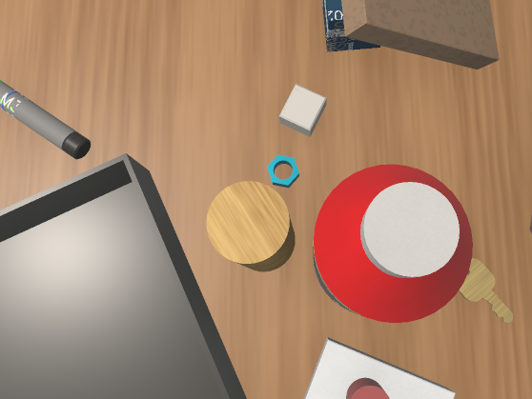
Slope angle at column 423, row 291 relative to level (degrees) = 58
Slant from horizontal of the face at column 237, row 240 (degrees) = 0
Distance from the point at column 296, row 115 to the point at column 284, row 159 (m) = 0.025
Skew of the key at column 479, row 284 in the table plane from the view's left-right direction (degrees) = 50
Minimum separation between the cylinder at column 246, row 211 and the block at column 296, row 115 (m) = 0.047
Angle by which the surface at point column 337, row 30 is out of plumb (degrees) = 0
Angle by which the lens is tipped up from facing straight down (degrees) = 11
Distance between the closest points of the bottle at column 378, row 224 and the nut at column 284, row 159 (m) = 0.029
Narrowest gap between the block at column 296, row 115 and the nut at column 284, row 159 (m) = 0.017
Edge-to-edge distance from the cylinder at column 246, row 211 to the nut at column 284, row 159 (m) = 0.014
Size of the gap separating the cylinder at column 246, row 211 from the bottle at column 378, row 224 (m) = 0.011
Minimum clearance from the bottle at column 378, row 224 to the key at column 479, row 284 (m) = 0.015
